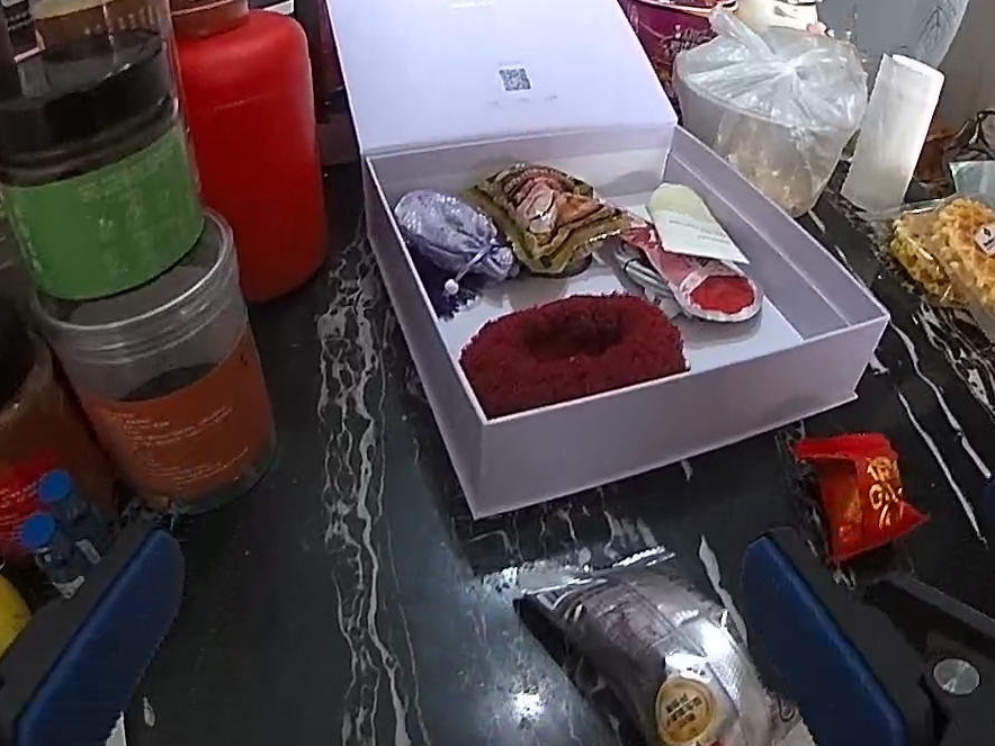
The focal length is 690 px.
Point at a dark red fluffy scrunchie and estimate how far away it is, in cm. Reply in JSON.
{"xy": [573, 347], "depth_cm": 30.3}
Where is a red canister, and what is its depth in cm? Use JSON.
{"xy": [248, 78], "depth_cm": 31.0}
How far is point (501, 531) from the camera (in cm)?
28.4
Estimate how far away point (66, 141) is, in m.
0.181
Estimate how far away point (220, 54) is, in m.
0.301
